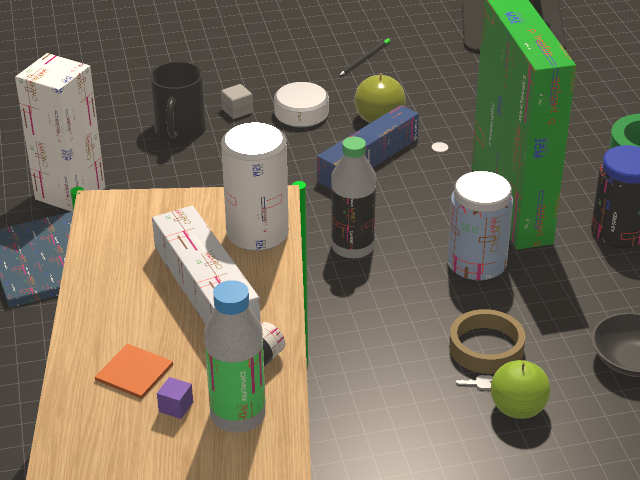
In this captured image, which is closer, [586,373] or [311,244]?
[586,373]

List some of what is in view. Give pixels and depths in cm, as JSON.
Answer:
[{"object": "mug", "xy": [178, 101], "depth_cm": 203.7}, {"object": "block", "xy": [175, 397], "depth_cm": 122.6}]

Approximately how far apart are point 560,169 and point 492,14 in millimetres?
227

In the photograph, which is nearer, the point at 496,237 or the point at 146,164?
the point at 496,237

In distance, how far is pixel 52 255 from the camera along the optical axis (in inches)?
72.53

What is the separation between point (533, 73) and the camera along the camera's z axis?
1.70m

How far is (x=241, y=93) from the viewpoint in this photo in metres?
2.12

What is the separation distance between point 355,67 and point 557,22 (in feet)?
1.22

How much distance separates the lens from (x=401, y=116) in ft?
6.72

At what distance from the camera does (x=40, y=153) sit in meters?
1.90

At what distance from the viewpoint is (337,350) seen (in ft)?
5.61

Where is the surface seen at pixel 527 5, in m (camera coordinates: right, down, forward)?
(0.277, -0.313, 1.825)

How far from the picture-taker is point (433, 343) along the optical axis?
1720 mm

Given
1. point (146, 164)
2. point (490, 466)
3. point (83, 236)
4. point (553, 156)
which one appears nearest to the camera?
point (83, 236)

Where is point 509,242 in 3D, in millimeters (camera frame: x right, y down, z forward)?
(261, 3, 1882)

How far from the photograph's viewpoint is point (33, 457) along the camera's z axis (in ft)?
3.94

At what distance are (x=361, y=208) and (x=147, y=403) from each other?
2.042 ft

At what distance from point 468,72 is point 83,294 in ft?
3.41
